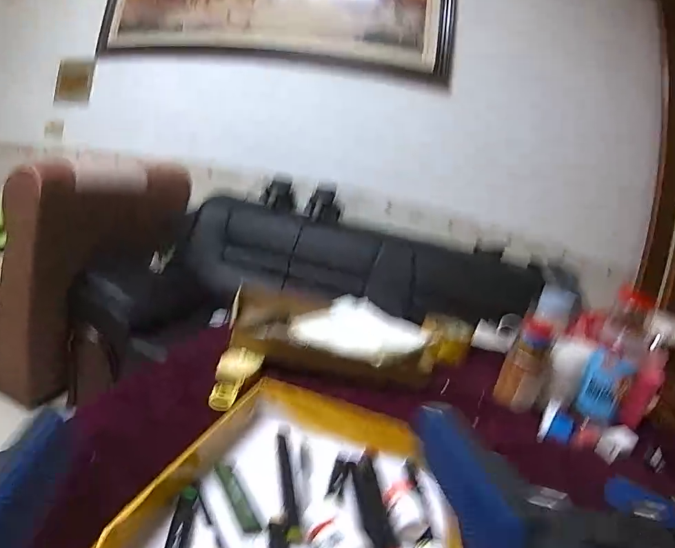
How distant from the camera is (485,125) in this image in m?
1.797

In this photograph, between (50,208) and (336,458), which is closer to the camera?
(336,458)

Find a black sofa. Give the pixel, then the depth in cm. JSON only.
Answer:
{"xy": [369, 261], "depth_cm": 171.4}

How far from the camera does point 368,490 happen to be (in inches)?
13.55

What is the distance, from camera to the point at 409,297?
170.0 centimetres

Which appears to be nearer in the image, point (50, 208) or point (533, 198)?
point (50, 208)

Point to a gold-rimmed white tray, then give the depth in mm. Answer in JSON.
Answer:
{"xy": [154, 485], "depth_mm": 240}

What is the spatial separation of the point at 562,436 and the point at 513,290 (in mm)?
1251

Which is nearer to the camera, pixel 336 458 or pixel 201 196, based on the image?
pixel 336 458

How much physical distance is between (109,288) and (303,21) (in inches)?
59.94

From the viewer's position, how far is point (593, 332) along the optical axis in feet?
4.088

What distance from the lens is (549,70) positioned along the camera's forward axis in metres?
1.714

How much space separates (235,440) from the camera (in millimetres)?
378

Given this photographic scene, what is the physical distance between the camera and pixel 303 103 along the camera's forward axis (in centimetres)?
187.9

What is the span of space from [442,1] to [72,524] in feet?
7.355

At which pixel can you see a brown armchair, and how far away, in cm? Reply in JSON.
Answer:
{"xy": [57, 274], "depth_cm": 119.4}

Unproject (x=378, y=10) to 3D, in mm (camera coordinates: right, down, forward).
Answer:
(262, -1250, 1766)

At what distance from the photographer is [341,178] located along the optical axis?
191.4 cm

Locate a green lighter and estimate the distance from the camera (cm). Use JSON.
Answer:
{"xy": [236, 496], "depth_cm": 29.3}

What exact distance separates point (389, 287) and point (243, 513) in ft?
4.759

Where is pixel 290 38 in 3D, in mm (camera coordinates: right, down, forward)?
(-175, -1136, 1833)
